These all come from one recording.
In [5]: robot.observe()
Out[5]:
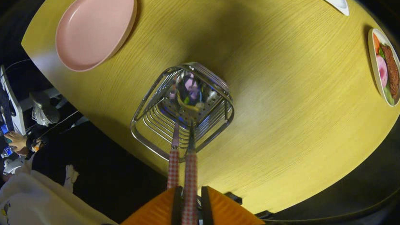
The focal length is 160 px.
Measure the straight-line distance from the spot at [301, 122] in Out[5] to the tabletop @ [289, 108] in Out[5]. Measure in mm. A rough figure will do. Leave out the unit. 38
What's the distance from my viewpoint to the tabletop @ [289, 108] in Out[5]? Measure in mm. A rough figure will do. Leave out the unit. 210
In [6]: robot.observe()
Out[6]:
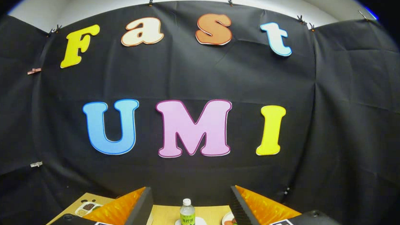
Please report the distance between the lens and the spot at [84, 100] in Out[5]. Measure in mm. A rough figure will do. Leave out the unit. 257
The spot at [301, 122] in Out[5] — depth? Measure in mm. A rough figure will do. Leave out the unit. 214
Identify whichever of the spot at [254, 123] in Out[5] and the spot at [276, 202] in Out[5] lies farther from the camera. spot at [276, 202] in Out[5]
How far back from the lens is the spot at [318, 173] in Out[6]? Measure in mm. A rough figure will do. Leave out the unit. 633
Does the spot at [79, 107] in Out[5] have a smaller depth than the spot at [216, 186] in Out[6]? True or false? True
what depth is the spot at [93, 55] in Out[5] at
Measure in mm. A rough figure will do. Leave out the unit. 215
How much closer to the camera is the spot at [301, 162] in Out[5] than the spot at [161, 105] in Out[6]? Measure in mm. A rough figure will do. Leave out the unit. 443
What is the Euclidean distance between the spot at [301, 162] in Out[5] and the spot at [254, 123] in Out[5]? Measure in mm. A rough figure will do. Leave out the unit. 144
